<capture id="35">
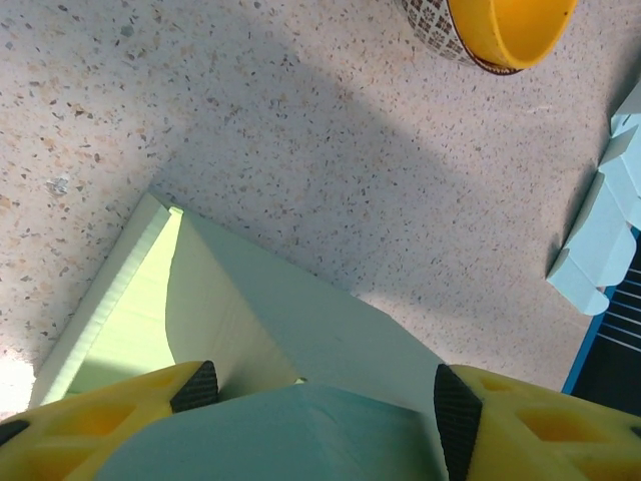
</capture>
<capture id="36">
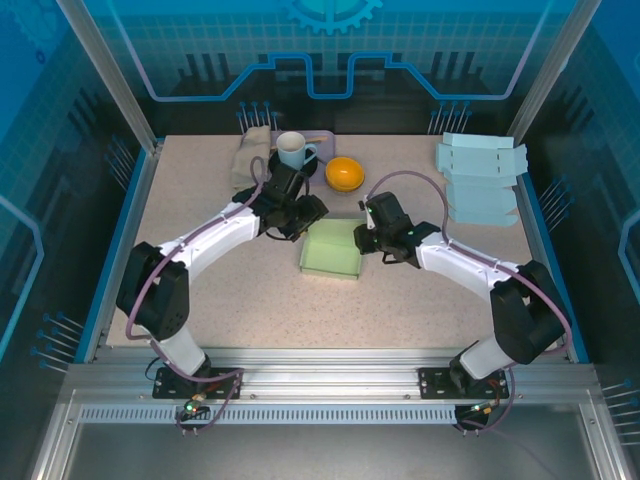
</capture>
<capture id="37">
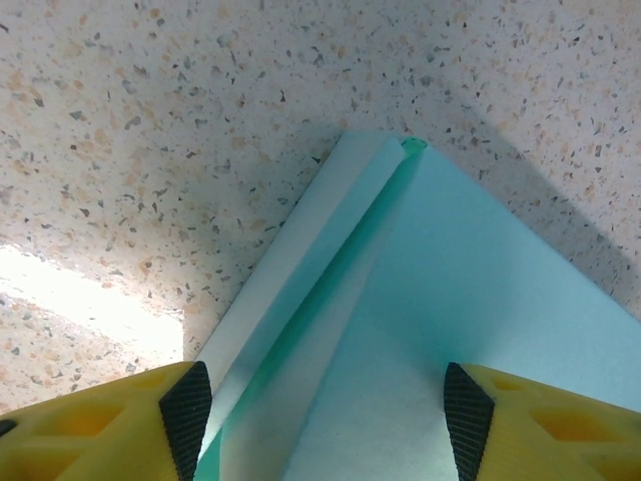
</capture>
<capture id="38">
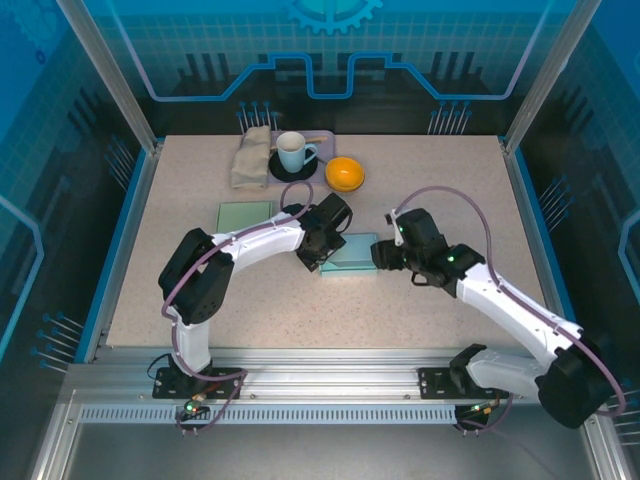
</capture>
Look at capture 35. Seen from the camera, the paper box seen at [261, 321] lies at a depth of 11 cm.
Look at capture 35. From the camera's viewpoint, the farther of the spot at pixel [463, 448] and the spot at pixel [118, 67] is the spot at pixel [118, 67].
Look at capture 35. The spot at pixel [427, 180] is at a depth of 29 cm.
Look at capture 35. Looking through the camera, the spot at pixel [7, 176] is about 15 cm away.
